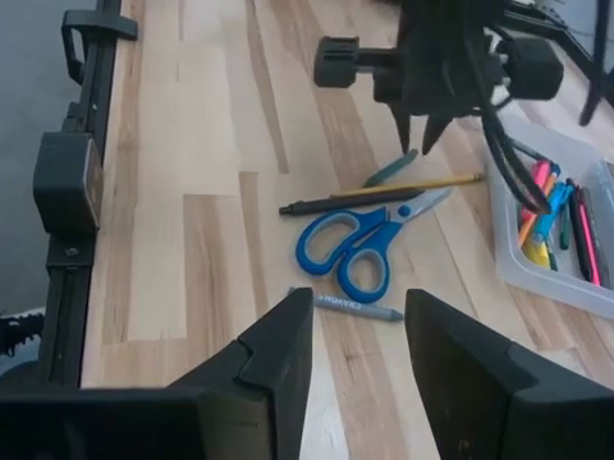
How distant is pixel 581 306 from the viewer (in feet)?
1.140

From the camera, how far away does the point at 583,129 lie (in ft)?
1.898

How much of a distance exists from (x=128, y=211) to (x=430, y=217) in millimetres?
251

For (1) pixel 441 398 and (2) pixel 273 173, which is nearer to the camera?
(1) pixel 441 398

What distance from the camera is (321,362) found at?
267 mm

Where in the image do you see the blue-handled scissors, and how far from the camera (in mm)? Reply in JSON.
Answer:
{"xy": [358, 243], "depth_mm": 327}

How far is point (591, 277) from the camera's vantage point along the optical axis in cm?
37.3

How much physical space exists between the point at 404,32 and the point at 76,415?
0.314 metres

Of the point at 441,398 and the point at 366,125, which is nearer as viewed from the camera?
the point at 441,398

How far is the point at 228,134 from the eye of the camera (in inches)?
14.26

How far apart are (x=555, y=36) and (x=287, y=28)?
0.560m

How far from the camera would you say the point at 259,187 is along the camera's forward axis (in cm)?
33.7

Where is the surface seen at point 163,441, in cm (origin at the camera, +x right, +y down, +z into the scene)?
(-1.3, 1.9, 3.6)

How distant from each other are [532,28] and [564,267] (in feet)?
1.823

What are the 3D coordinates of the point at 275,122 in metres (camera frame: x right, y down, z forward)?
(-0.029, -0.101, 0.389)

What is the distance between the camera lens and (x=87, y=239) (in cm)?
26.5

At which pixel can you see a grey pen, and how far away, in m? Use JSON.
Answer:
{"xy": [358, 307], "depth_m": 0.292}

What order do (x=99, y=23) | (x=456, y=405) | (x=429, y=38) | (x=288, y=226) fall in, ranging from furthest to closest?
(x=99, y=23) → (x=288, y=226) → (x=429, y=38) → (x=456, y=405)

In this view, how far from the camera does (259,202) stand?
32.8 centimetres
